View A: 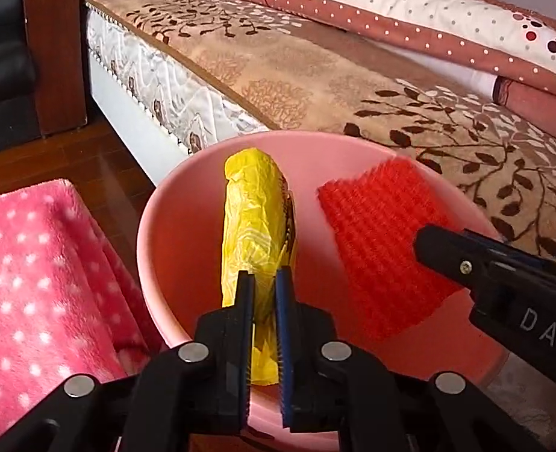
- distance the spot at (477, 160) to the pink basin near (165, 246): 30 centimeters
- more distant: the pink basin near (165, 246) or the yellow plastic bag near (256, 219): The pink basin
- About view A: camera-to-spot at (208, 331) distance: 9 centimeters
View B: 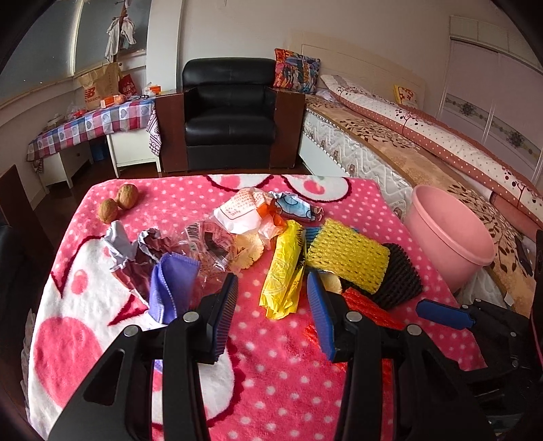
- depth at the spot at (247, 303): 18 centimeters
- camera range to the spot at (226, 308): 9 centimeters
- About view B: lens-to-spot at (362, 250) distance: 19 centimeters
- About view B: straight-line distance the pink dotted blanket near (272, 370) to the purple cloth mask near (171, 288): 10 centimeters
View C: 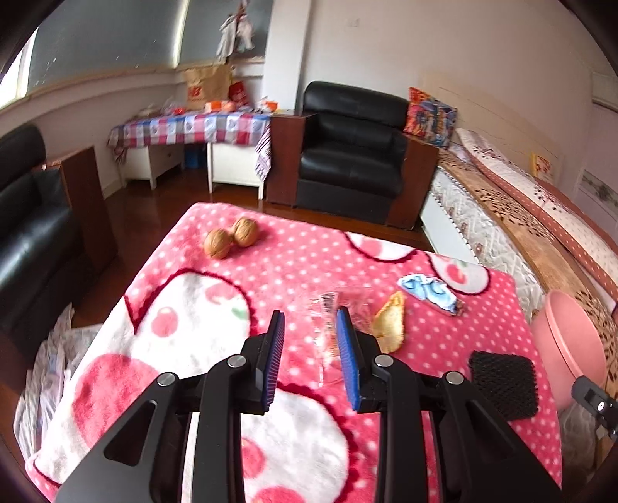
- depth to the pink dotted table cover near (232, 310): 21 centimeters
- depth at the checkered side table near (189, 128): 115 centimeters
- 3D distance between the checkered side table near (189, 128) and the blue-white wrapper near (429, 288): 148 centimeters
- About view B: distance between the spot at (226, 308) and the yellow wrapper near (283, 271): 9 centimeters
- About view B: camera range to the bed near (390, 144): 64 centimeters
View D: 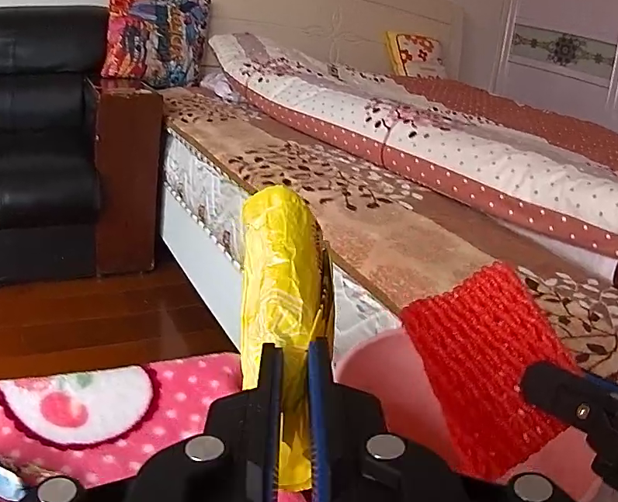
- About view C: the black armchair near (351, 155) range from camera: 123 centimeters
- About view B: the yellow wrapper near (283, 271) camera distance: 17 centimeters
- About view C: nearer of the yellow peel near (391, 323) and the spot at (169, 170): The yellow peel near (391, 323)
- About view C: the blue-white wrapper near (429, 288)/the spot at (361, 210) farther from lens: The spot at (361, 210)
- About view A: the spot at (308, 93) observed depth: 40 centimeters
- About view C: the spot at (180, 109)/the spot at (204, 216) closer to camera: The spot at (204, 216)
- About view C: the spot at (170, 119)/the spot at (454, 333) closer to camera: The spot at (454, 333)
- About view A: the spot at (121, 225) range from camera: 88 centimeters
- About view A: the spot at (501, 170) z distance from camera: 32 centimeters
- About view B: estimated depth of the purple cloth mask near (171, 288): 14 centimeters
